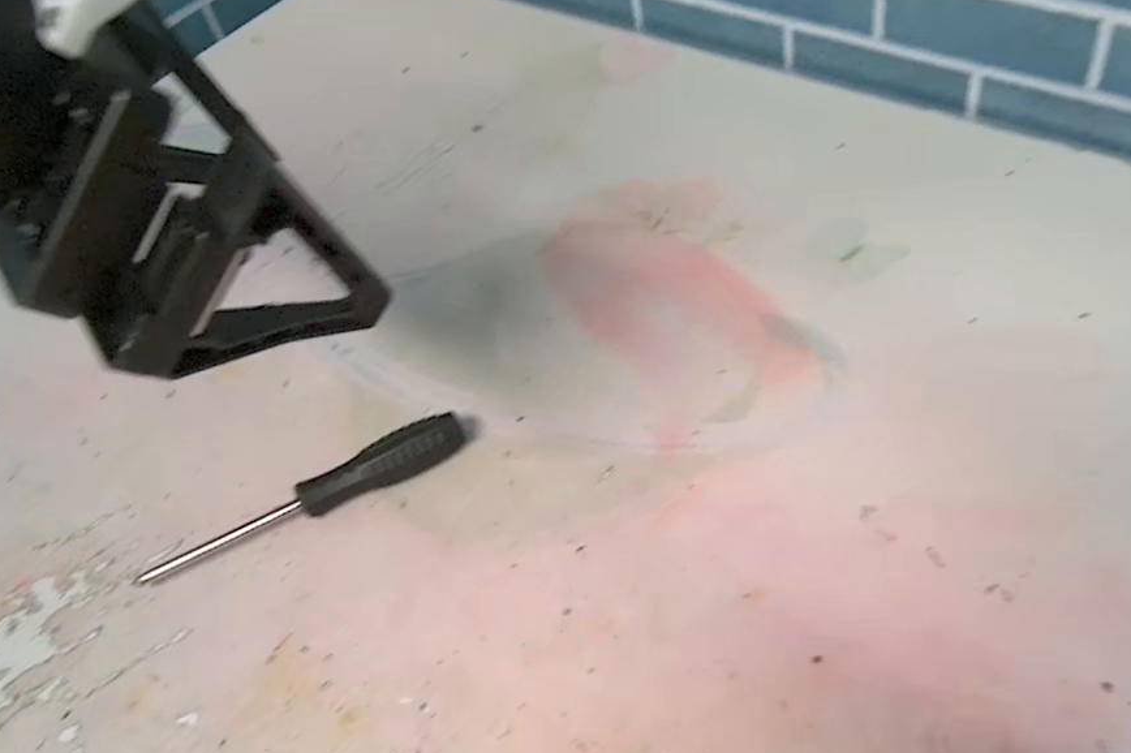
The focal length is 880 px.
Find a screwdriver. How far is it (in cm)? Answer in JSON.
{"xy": [426, 443], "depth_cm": 38.6}
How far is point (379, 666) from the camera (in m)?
0.338
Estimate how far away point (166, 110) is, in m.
0.236
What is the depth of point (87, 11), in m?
0.214
